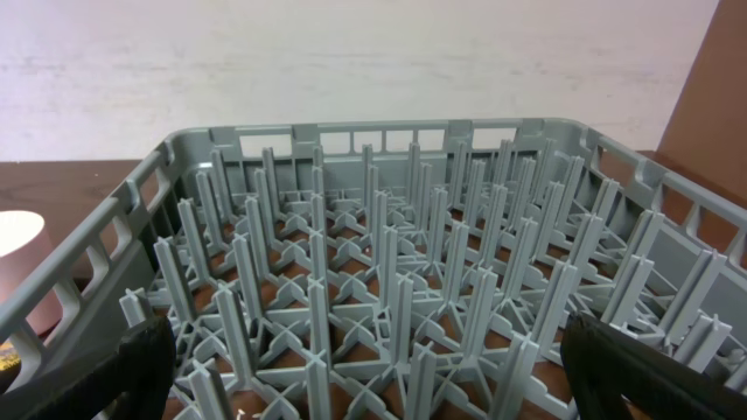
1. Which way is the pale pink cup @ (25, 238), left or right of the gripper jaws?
left
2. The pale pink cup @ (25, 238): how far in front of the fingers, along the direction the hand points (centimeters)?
16.4 cm
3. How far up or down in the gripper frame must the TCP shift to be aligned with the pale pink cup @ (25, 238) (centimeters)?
6.2 cm down
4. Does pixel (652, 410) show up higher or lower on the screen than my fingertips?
lower
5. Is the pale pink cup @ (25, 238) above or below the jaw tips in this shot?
above
